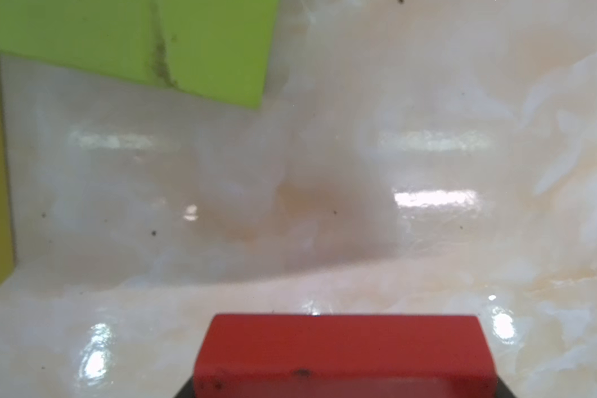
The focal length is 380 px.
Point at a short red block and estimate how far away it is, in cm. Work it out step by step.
Position in the image: (327, 388)
Endpoints: (194, 388), (494, 388)
Size in the image = 494 − 194 = 300 px
True size ≈ 6.0 cm
Distance = focal length × true size / size in the image = 380 × 6.0 / 300 = 7.6 cm
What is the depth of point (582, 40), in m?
0.107
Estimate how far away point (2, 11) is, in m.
0.071
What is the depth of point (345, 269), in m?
0.122
